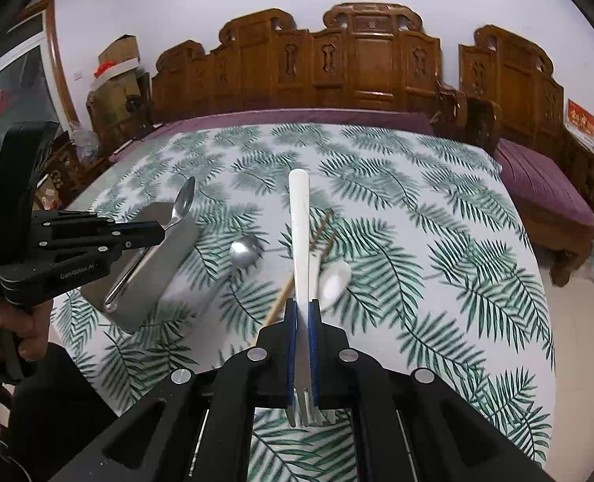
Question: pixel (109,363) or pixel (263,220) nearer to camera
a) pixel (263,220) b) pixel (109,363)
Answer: b)

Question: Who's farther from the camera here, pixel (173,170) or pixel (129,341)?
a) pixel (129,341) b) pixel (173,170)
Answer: b)

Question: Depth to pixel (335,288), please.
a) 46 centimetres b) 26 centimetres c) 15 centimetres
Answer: b)

